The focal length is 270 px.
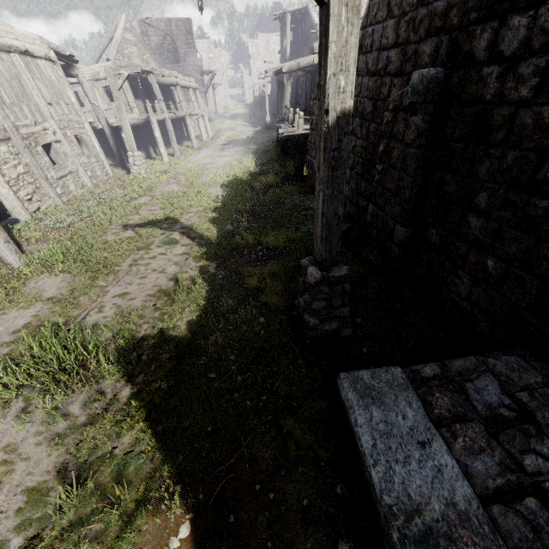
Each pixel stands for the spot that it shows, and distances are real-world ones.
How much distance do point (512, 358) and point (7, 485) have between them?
18.1 feet

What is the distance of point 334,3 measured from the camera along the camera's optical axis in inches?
91.7

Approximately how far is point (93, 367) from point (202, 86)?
139 feet

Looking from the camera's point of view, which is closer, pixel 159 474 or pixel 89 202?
pixel 159 474

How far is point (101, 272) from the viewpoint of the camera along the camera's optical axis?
605 centimetres

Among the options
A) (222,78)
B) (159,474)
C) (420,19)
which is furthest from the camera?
(222,78)

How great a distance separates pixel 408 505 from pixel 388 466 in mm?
266

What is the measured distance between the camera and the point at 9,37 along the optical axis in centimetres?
1015

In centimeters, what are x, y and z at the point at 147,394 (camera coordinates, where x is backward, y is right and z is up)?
(-353, -162, -154)

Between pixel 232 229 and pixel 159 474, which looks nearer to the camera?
pixel 159 474

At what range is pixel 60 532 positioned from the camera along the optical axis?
241cm

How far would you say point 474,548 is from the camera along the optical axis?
1826 mm

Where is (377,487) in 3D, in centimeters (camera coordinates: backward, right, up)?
(-214, 80, -166)

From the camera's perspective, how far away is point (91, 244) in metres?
7.19

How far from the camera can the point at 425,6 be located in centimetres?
407

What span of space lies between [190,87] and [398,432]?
30929 millimetres

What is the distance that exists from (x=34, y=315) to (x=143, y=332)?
229cm

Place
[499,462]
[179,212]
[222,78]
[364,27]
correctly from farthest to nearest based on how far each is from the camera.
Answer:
[222,78], [179,212], [364,27], [499,462]

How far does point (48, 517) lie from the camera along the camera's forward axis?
2479 millimetres

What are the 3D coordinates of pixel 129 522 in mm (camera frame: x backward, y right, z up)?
(-2494, -1321, -2256)

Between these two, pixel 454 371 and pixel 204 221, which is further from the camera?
pixel 204 221

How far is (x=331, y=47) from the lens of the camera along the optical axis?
2.48 metres

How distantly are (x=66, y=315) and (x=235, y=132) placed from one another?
31686mm
